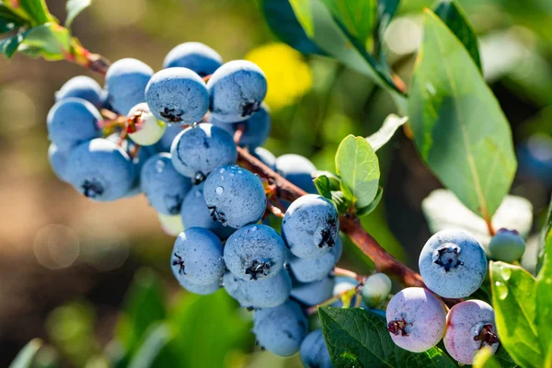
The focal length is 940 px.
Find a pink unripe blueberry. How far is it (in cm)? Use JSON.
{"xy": [416, 319], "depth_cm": 18.5}
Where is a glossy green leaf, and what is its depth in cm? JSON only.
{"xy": [460, 122], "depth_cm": 23.0}
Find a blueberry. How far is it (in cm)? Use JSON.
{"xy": [100, 170], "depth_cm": 21.6}
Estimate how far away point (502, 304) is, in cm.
17.6
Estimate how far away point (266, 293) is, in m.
0.202
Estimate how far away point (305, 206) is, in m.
0.191
